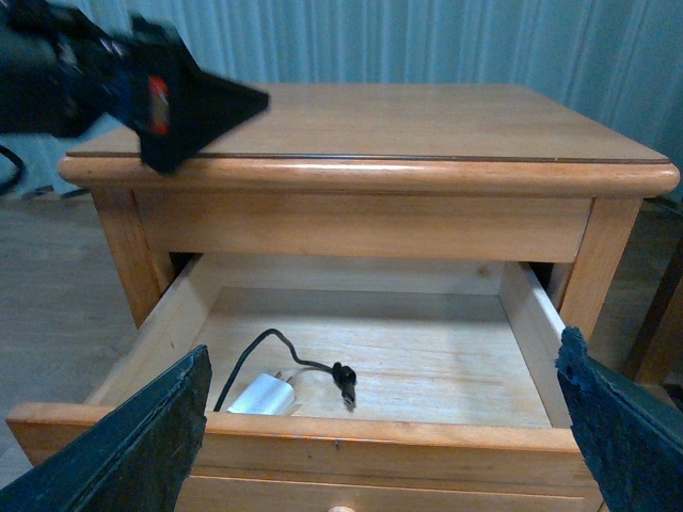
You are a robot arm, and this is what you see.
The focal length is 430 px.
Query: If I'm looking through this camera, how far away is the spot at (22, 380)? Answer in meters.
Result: Looks like 0.828 meters.
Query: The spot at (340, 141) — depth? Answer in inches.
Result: 14.4 inches from the camera.
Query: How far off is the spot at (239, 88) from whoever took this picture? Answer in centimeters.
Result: It's roughly 25.9 centimeters from the lens.
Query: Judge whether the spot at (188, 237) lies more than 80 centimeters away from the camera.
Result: no
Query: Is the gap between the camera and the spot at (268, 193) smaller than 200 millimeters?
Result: no
